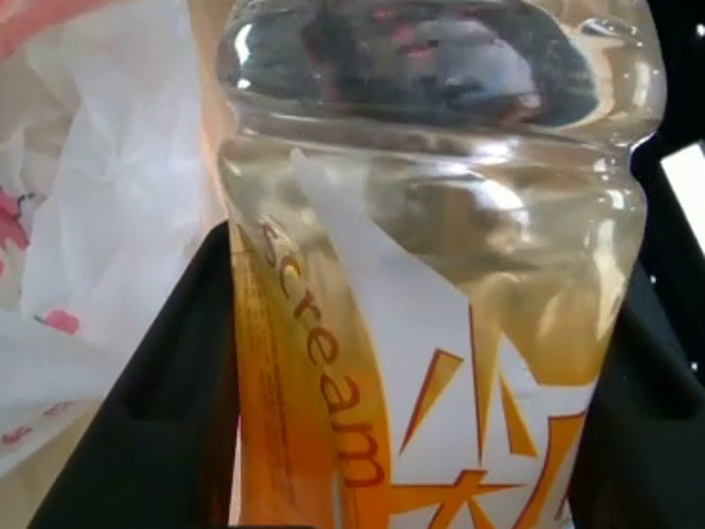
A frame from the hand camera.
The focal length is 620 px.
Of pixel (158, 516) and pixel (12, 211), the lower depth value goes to pixel (158, 516).
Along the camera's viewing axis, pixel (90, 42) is 326 mm out.
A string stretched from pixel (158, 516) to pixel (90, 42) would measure 319 mm.
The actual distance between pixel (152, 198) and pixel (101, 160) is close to 33 mm.
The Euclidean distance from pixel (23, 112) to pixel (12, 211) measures 54 mm.
